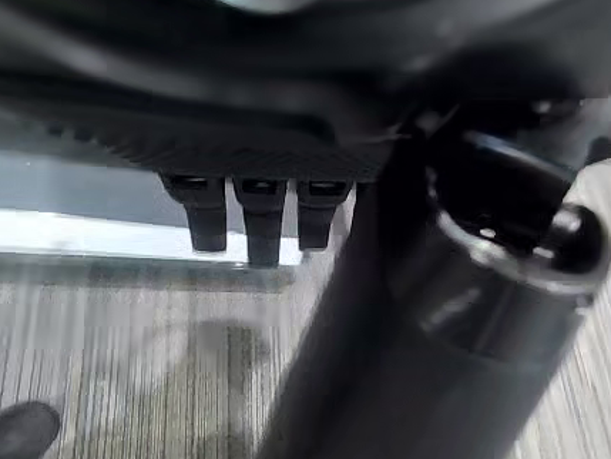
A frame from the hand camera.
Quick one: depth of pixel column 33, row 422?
46.1 cm
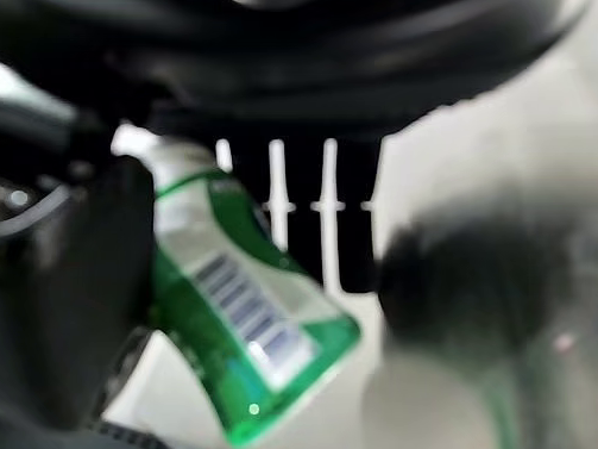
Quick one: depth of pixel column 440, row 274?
17.5 cm
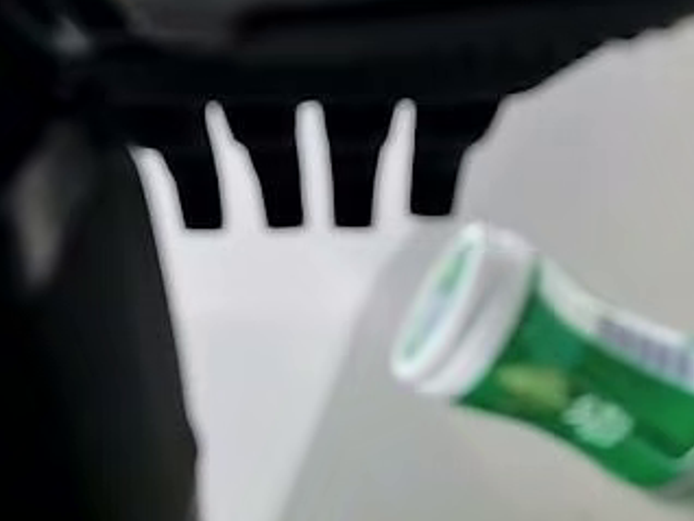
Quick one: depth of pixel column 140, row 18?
5.7 cm
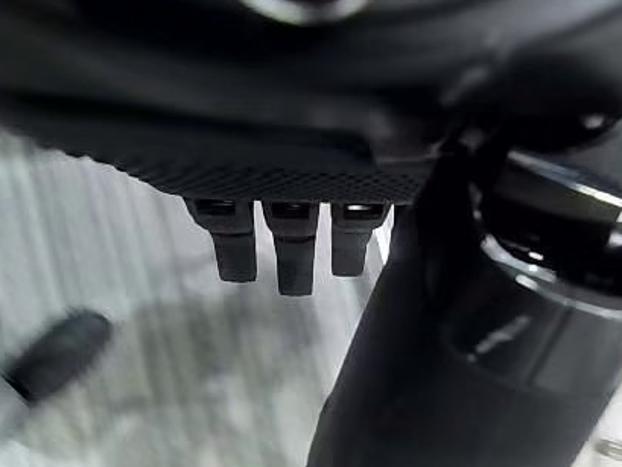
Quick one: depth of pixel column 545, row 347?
5.1 cm
